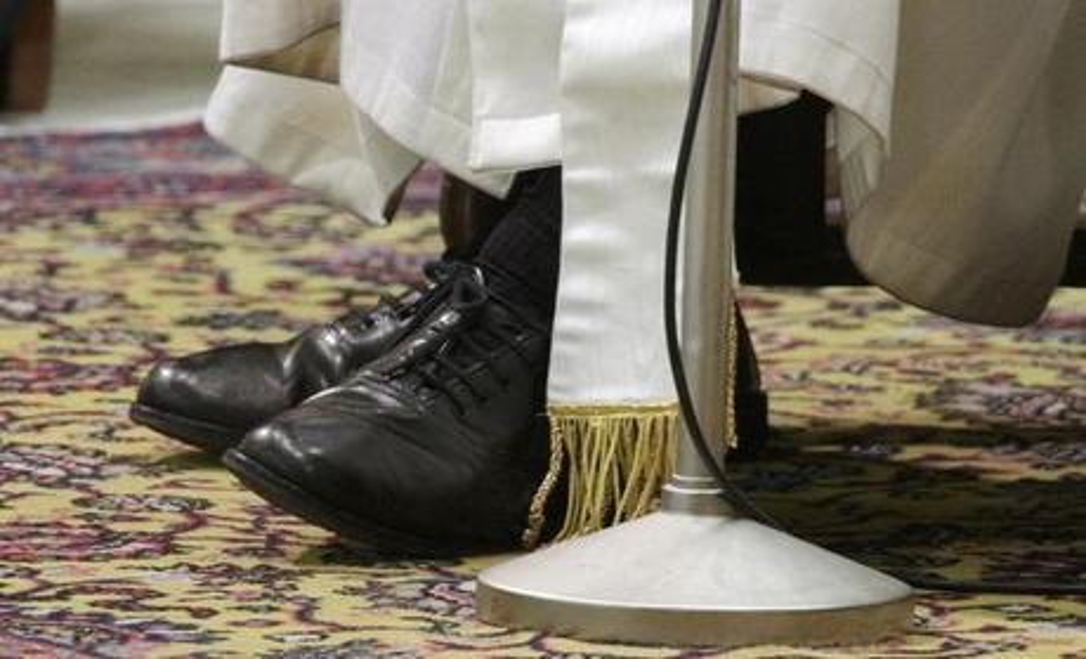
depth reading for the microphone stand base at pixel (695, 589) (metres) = 2.44
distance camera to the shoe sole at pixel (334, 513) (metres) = 2.68
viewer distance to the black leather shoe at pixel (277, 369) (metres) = 3.05
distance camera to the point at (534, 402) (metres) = 2.77
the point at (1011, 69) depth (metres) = 2.74
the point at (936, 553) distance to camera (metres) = 2.77
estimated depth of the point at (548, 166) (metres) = 2.73
